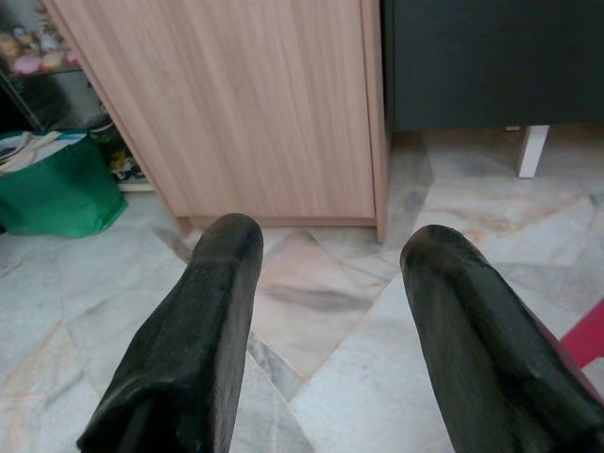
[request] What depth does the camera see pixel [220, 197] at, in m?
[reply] approx. 0.939 metres
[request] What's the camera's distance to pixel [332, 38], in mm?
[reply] approx. 615 millimetres
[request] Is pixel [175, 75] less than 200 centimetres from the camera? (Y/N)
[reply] Y
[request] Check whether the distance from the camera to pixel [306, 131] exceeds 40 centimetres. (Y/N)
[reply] Y
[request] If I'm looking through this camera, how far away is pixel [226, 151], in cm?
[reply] approx. 83.1 centimetres
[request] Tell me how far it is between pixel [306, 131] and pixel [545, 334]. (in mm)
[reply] approx. 725 millimetres
